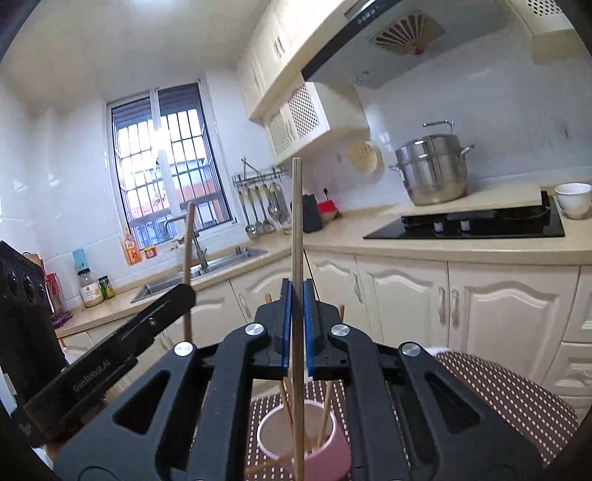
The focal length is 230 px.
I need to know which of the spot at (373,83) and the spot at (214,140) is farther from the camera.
The spot at (214,140)
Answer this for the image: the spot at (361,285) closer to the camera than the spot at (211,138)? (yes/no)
Yes
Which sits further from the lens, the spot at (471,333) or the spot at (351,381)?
The spot at (471,333)
